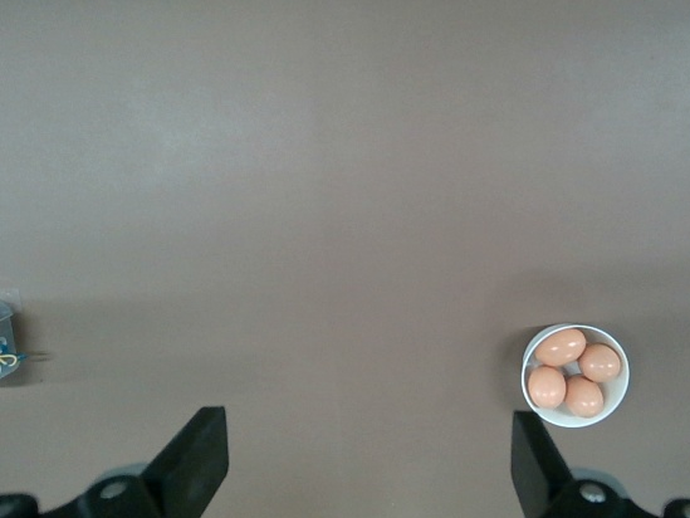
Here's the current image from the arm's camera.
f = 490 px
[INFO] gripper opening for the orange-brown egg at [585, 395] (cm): 4
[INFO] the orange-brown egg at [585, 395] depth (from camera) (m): 0.53
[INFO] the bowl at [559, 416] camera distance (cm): 55
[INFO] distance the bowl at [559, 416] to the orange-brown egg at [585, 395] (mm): 39
